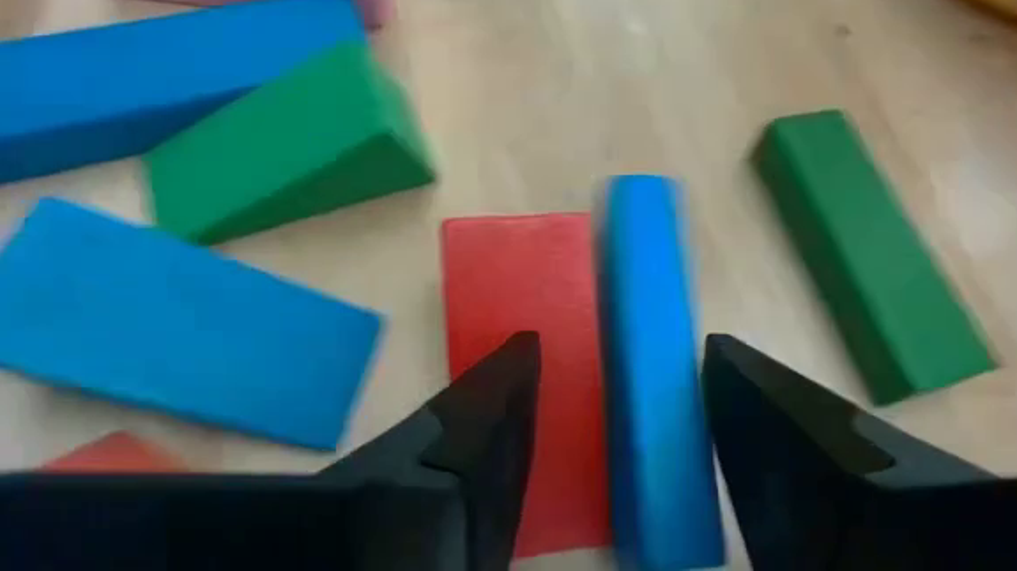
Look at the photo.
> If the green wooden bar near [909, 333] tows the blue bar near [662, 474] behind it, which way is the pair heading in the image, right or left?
right
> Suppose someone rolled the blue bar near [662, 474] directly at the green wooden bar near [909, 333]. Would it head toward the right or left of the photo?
right
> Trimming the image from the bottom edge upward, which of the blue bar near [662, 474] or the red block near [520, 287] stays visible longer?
the red block
